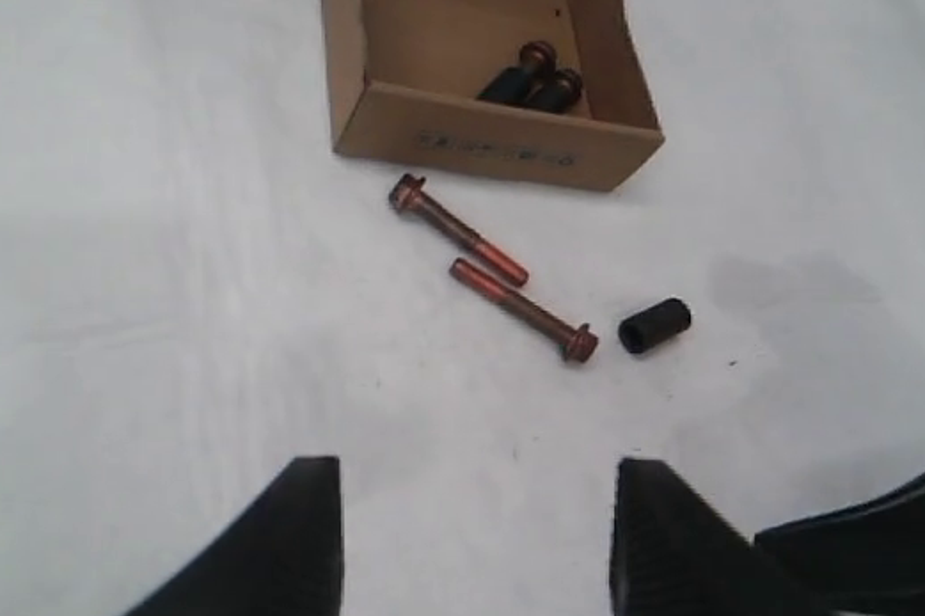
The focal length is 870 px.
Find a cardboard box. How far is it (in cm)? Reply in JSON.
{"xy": [489, 158], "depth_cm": 40.8}
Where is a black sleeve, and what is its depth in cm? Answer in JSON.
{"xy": [652, 325], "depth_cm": 40.8}
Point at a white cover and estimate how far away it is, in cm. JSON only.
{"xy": [118, 252], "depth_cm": 33.7}
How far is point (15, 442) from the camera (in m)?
0.296
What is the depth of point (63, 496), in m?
0.295
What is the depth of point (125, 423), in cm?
31.2
